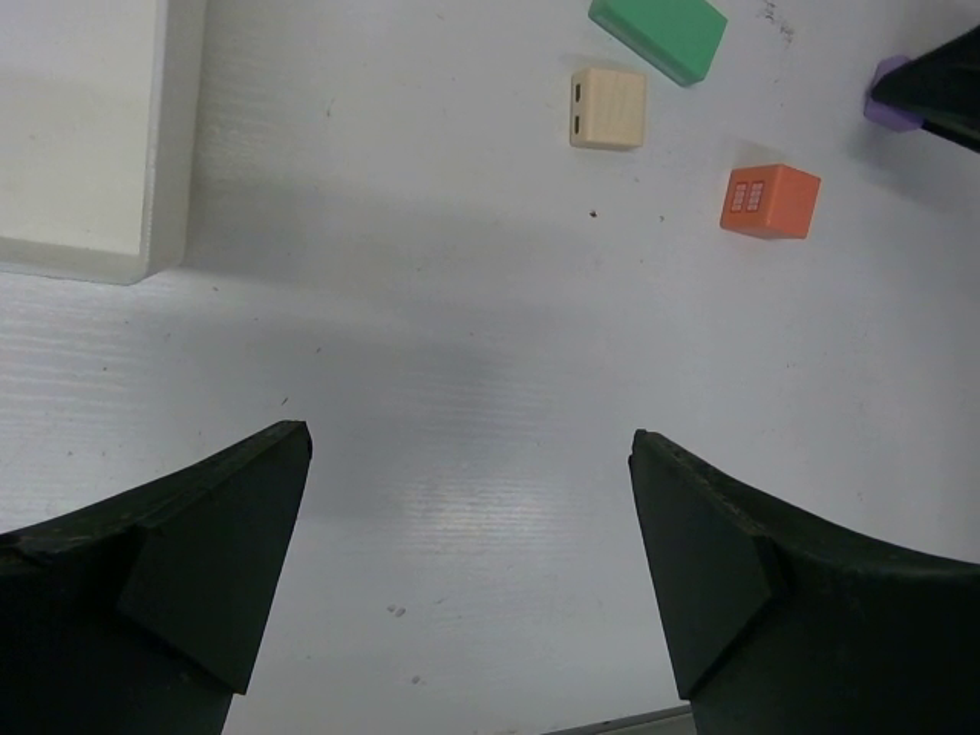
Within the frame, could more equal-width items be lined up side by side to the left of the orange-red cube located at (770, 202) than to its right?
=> Yes.
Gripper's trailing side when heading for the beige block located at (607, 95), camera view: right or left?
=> Left.
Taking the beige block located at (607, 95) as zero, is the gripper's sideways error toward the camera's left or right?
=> Left.
